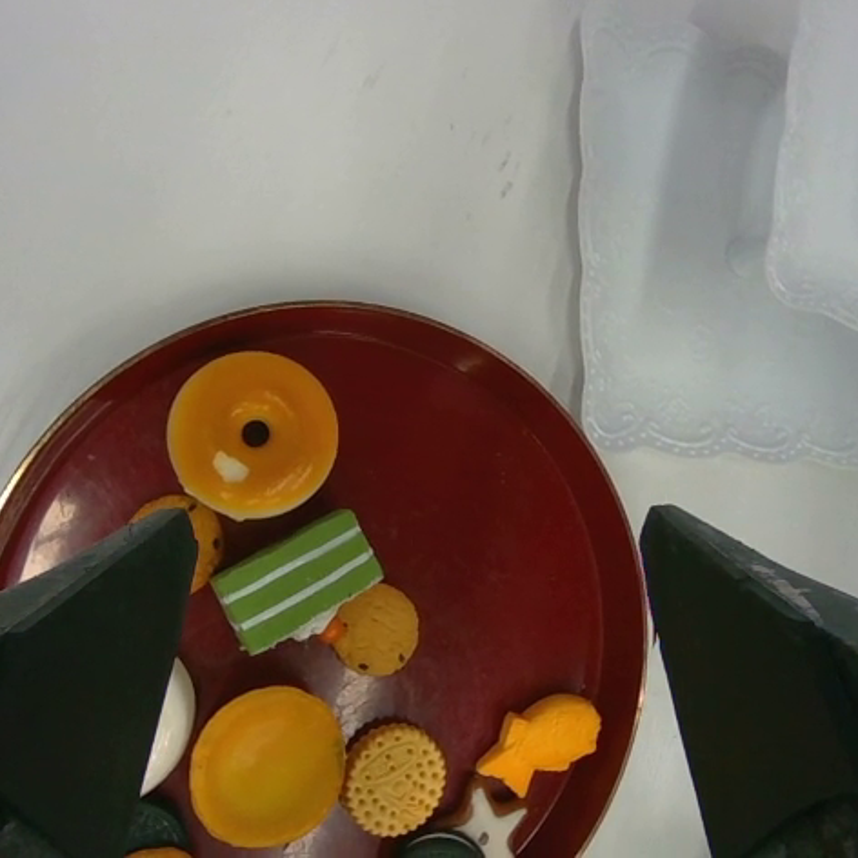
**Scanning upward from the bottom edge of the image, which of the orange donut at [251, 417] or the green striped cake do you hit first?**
the green striped cake

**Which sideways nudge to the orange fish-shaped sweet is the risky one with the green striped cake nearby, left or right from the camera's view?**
left

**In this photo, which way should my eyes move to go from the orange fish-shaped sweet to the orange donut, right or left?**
left

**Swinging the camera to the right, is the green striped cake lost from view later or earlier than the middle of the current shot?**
earlier

